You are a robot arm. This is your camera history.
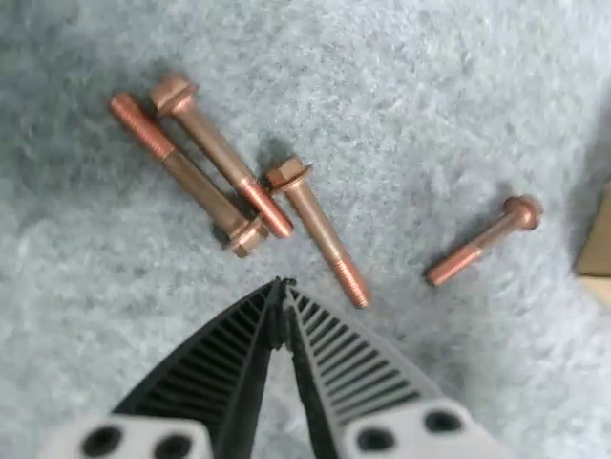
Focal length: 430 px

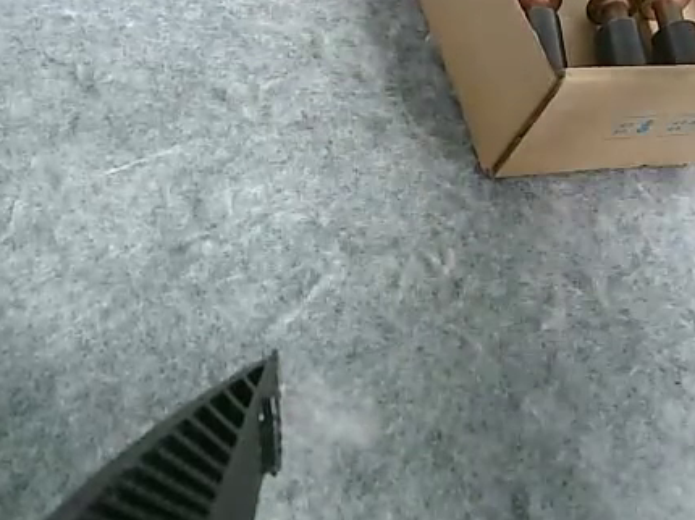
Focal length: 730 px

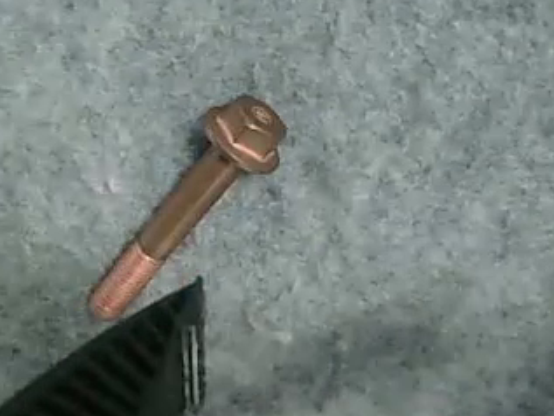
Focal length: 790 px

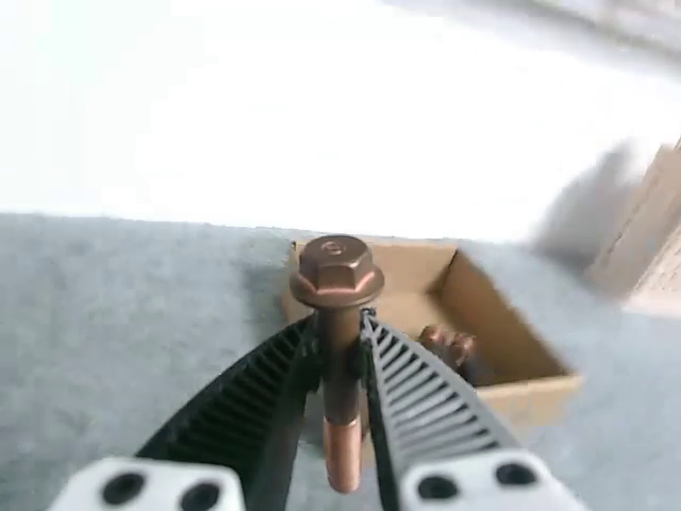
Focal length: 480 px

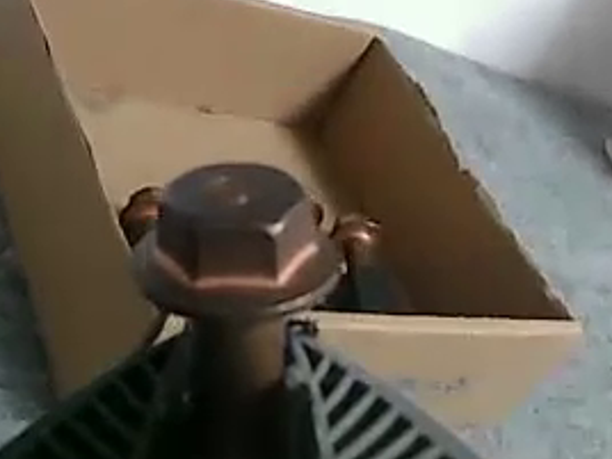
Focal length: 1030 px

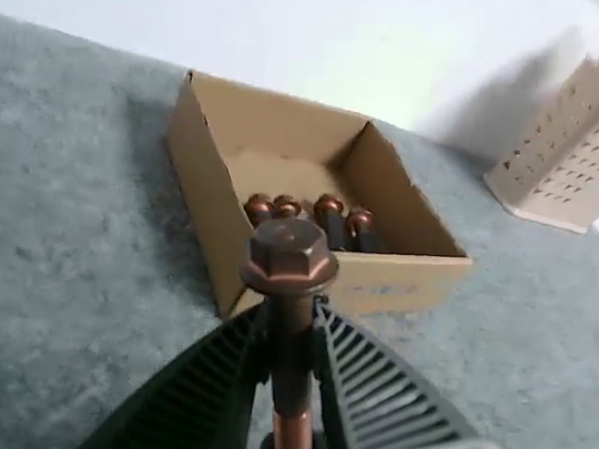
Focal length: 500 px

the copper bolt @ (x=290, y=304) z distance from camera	4.3 in
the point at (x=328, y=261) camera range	4.3 in
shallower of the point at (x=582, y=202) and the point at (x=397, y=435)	The point at (x=397, y=435)
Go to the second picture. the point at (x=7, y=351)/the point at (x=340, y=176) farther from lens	The point at (x=340, y=176)
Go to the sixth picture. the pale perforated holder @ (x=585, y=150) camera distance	19.0 in
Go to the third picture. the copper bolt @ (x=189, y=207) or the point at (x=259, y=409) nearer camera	The copper bolt @ (x=189, y=207)
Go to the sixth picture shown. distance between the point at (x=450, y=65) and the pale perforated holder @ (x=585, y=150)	6.0 in
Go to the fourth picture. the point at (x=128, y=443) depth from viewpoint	9.6 in
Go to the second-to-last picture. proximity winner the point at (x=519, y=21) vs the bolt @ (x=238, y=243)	The bolt @ (x=238, y=243)
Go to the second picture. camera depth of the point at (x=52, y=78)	9.2 in
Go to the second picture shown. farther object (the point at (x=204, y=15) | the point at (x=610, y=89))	The point at (x=204, y=15)
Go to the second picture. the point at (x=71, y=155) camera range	8.8 in
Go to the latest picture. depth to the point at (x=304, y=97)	18.7 in
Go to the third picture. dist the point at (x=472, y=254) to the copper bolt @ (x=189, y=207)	2.7 in
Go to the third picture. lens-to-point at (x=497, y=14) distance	6.6 in
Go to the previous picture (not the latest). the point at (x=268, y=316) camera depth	4.2 in
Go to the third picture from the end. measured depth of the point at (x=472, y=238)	21.9 in
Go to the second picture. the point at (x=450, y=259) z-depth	9.3 in
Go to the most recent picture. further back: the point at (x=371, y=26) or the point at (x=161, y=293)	The point at (x=371, y=26)
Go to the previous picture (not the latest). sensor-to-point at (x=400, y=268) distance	15.0 in
